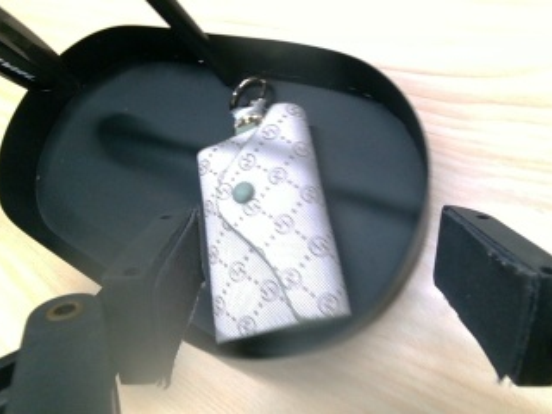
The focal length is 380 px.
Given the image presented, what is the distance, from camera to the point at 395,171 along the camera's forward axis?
0.18 m

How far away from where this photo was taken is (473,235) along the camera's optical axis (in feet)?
0.27

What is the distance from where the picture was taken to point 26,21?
390mm

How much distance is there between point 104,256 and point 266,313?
12.9 centimetres

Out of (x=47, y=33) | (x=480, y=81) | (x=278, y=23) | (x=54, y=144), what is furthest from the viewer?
(x=47, y=33)

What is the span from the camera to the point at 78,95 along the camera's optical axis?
0.988 feet

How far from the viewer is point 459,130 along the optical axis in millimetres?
176

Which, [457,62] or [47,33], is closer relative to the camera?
[457,62]

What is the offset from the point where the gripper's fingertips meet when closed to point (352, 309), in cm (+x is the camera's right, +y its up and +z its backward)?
(2.2, -3.9, -5.3)

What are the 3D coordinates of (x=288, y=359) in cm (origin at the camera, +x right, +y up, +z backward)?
(0.6, -6.9, -17.0)

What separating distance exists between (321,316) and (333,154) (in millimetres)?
85

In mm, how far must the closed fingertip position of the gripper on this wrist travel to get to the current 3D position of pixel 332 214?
73

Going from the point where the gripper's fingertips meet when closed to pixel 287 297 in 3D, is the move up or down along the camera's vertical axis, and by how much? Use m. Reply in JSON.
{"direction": "down", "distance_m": 0.031}

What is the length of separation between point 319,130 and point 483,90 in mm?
82

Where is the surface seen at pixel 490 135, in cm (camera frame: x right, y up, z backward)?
(9.9, 3.3, -16.9)

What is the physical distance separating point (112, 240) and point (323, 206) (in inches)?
5.55

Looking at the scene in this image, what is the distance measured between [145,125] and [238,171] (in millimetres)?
113

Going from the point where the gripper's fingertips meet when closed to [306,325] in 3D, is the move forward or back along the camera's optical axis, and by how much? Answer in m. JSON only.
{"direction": "forward", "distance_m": 0.047}

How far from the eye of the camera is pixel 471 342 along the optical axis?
145 millimetres

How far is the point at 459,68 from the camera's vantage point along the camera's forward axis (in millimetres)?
186

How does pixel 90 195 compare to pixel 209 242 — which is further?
pixel 90 195

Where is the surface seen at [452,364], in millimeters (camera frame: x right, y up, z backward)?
(70, -62, -145)

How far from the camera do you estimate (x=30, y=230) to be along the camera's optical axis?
0.24 meters

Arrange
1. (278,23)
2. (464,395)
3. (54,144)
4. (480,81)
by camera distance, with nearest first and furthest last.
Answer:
(464,395), (480,81), (278,23), (54,144)

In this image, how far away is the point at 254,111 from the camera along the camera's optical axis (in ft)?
0.70

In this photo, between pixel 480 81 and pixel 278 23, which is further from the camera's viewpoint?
pixel 278 23

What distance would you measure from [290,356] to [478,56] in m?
0.17
